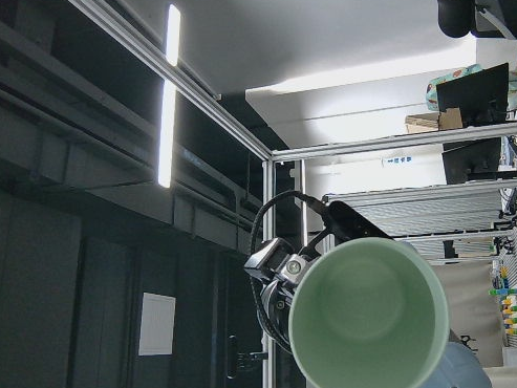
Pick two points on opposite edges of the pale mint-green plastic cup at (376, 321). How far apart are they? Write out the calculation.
True size ≈ 8.1 cm
Edges: (289, 321), (448, 321)
Size in pixels = 448 − 289 = 159 px
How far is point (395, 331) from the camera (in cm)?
29.3
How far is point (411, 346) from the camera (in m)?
0.27
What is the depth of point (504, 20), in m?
2.92
